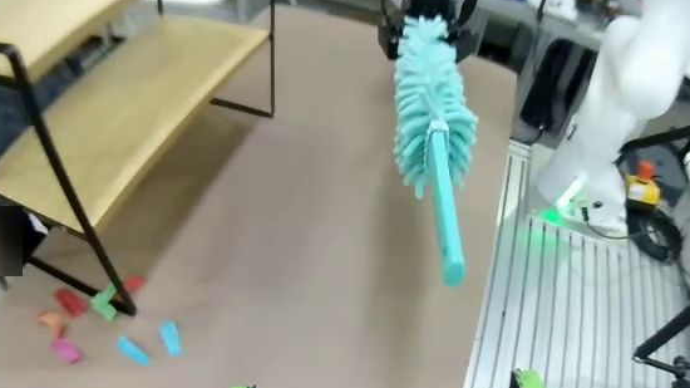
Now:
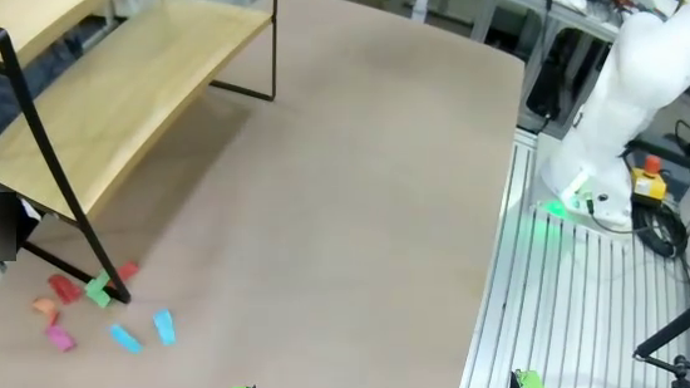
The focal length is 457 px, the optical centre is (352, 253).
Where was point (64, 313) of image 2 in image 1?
[70, 326]
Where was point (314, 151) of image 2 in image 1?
[313, 165]
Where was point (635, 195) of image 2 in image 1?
[629, 201]
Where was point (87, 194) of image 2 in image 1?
[94, 207]
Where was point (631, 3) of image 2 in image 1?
[621, 11]
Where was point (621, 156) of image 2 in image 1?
[614, 163]
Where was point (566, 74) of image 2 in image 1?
[558, 85]
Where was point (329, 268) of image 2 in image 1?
[330, 278]
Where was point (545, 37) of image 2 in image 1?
[536, 48]
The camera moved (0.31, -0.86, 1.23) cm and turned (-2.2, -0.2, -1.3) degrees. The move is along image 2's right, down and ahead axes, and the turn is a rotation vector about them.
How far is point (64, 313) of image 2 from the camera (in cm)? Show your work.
Match in image 1: (70, 326)
Lens distortion: too large to triangulate
Estimated depth: about 47.6 cm
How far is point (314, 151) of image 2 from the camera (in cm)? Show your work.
Match in image 1: (313, 165)
Lens distortion: small
Corrected for the turn = (313, 165) rotated by (2.2, 0.2, 1.3) degrees = (317, 146)
Parallax in y = 146 - 151 = -5 px, too small to triangulate
Estimated depth: about 66.0 cm
